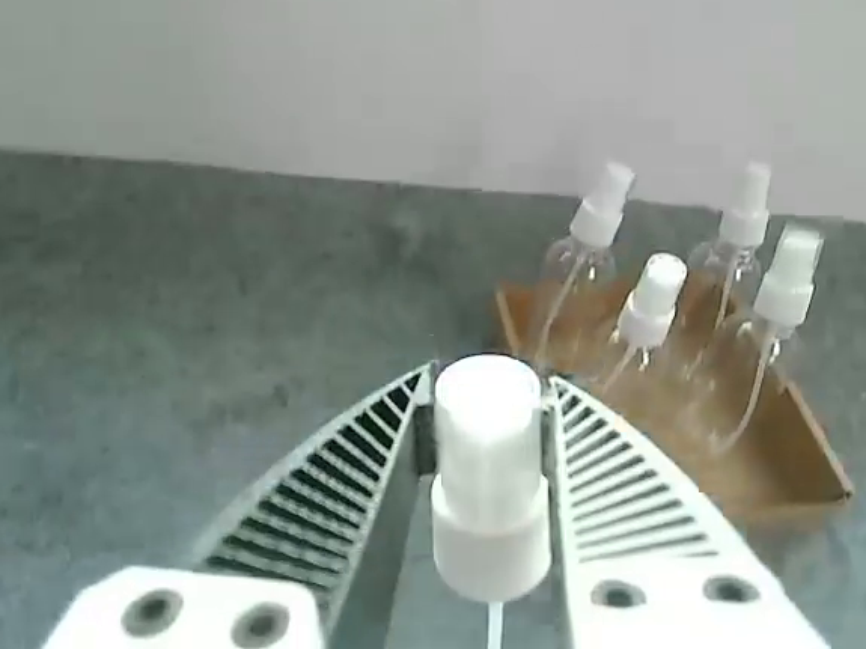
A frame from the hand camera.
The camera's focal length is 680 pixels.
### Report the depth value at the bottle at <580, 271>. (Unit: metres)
About 0.357 metres from the camera.

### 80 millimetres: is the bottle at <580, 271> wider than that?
No

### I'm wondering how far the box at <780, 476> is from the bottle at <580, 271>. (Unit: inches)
Around 6.4 inches, point to point.

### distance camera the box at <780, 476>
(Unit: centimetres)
Roughly 38.0 centimetres from the viewpoint.

